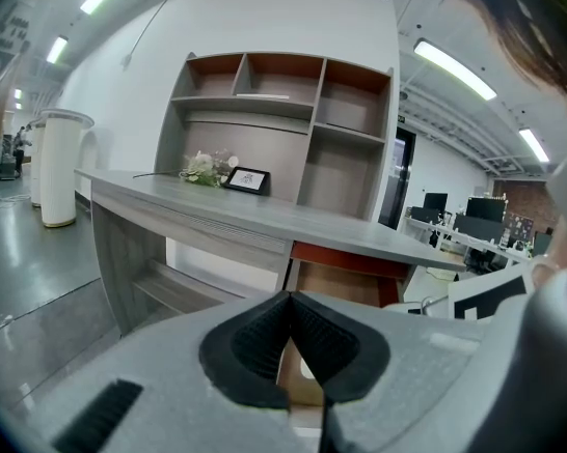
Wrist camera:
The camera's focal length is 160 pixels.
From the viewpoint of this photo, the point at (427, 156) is 269.7 cm away.
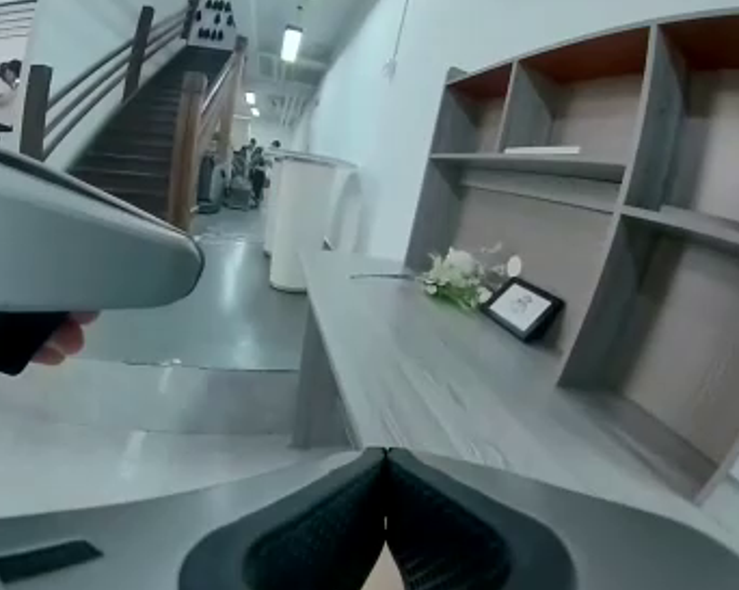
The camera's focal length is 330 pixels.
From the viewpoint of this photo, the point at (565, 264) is 58.2 cm away.
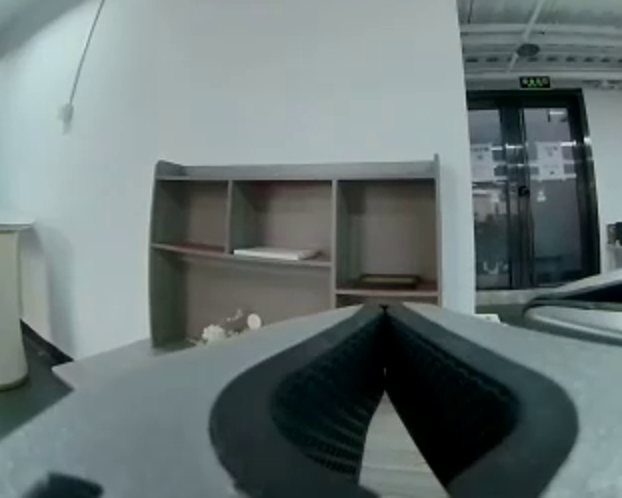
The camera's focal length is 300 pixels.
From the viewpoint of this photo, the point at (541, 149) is 281.1 cm away.
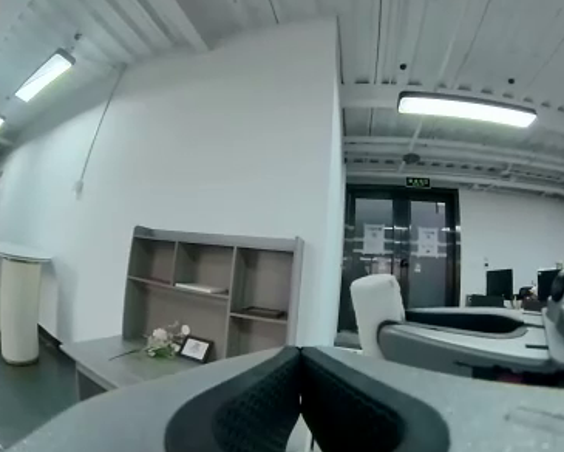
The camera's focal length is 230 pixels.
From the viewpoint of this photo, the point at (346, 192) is 389.4 cm away.
